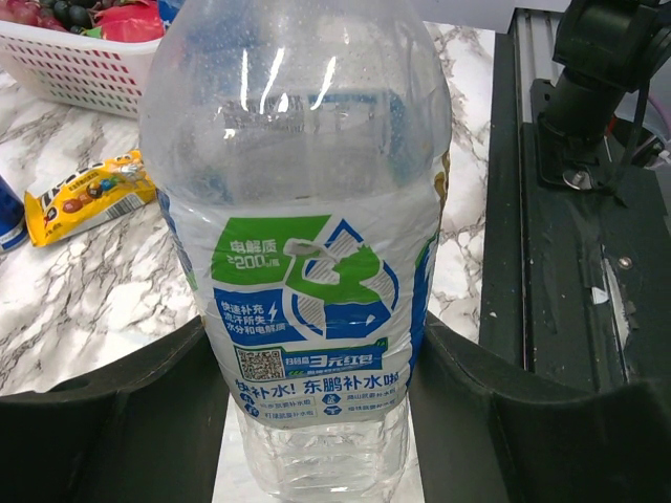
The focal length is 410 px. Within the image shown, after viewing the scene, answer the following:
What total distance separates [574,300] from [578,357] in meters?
0.05

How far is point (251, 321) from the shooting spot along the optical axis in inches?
3.39

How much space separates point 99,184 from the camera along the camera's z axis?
1.120 ft

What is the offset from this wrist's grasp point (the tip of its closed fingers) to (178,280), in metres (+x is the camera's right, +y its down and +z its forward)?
(-0.118, 0.000, 0.170)

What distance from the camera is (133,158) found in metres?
0.35

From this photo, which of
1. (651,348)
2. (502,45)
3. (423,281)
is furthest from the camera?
(502,45)

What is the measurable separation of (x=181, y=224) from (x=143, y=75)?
359 millimetres

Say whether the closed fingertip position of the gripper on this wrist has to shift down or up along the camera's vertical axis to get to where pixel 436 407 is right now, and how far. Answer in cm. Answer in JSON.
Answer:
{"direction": "down", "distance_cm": 1.8}

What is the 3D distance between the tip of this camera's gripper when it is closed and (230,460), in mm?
149

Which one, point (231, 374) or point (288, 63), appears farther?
point (231, 374)

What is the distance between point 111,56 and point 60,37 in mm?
45

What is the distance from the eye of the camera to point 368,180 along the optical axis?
2.86 inches

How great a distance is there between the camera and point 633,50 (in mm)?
329

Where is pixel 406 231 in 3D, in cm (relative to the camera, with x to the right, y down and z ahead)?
(1.3, -0.5, 8.0)

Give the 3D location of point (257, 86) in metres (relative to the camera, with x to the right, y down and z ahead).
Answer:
(-0.014, -0.029, 0.069)

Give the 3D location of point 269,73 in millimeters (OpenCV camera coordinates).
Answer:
(-12, -31, 69)

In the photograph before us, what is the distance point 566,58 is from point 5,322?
1.673 feet

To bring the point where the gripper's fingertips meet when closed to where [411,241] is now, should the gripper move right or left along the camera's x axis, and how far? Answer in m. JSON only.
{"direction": "right", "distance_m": 0.021}

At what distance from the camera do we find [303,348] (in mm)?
92

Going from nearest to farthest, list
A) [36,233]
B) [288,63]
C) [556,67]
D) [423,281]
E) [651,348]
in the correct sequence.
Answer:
[288,63]
[423,281]
[651,348]
[36,233]
[556,67]

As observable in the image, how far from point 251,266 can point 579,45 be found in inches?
15.98

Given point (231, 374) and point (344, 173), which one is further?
point (231, 374)

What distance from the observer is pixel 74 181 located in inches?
13.06

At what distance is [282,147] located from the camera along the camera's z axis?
6.9cm

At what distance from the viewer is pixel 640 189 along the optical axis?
39.2cm

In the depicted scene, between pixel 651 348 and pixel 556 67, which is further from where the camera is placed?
pixel 556 67
